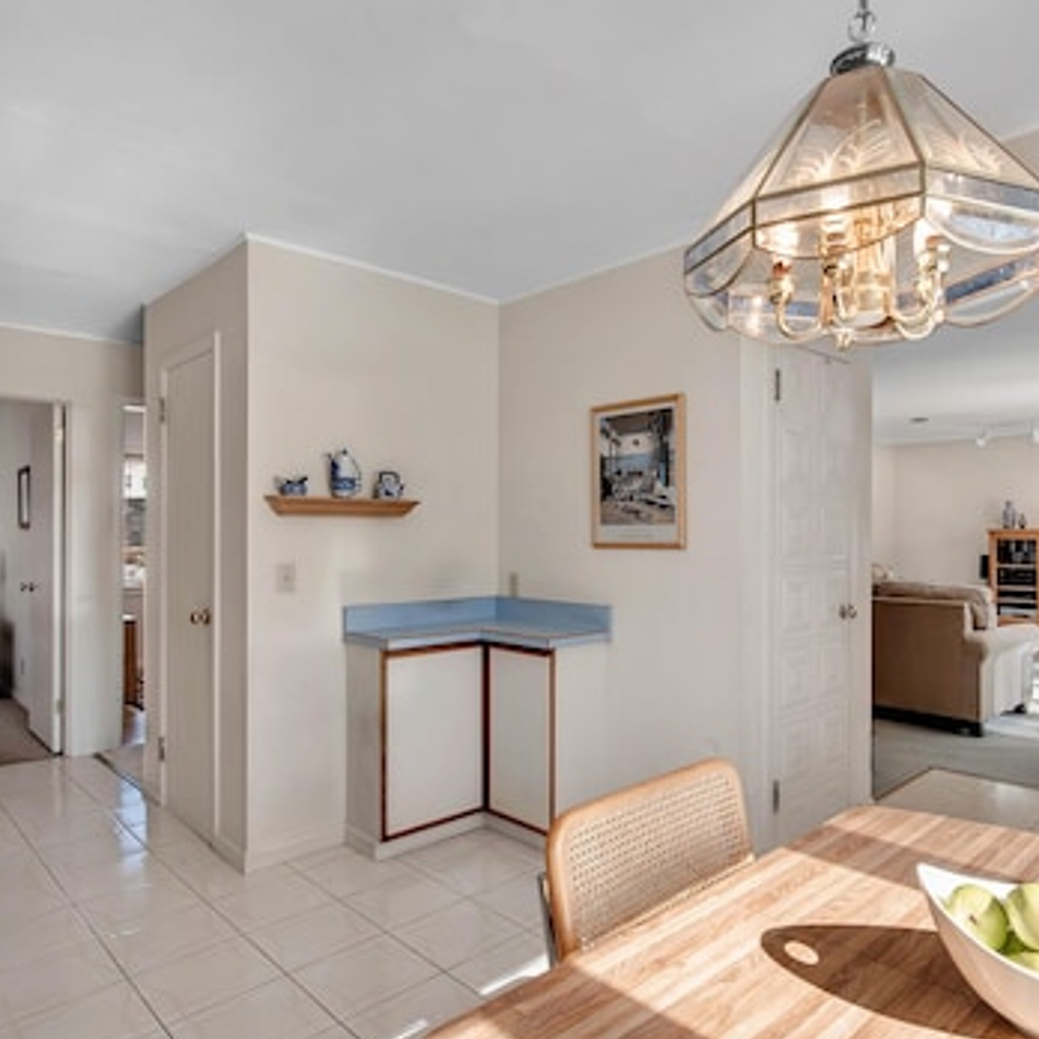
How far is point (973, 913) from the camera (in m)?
0.973
